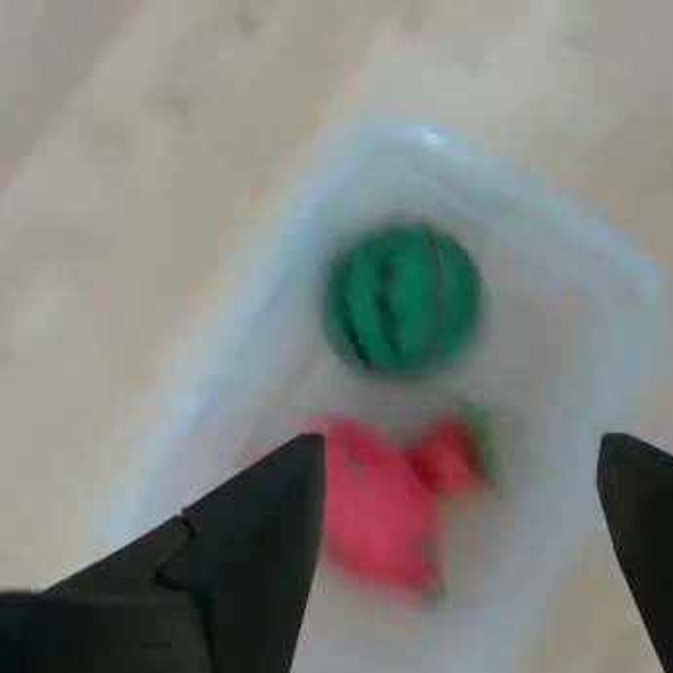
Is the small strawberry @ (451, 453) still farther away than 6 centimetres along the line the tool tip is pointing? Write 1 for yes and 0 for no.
1

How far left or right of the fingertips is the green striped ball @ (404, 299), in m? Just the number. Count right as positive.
-0.013

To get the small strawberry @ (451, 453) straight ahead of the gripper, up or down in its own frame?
down

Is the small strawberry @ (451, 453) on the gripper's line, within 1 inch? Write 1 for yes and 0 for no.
0

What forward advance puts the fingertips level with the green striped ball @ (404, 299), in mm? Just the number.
110

